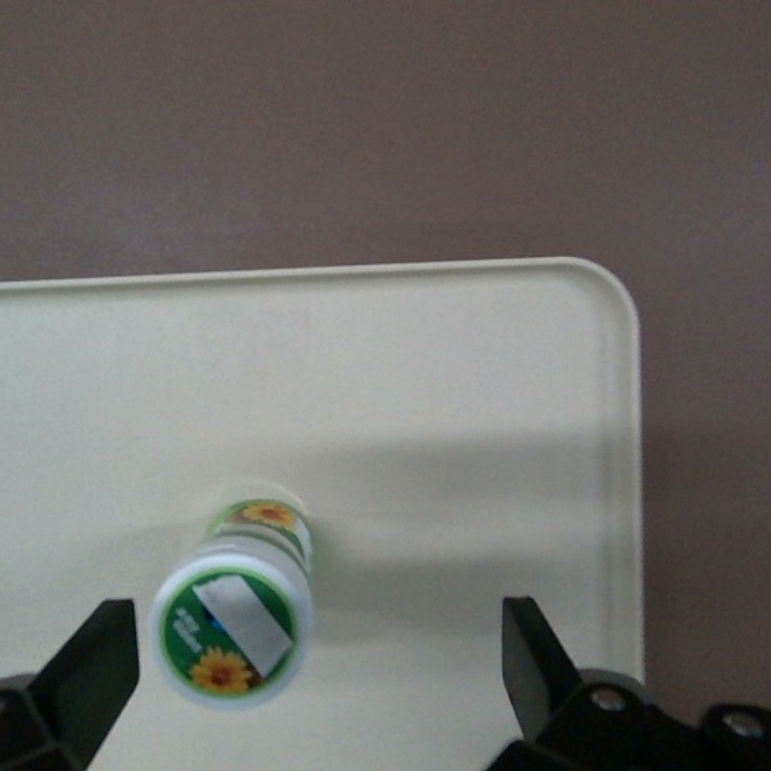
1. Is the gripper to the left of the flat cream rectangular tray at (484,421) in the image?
yes
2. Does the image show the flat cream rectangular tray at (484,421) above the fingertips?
yes
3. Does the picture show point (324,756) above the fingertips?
no
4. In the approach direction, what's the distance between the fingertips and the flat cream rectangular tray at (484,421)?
14.2 centimeters
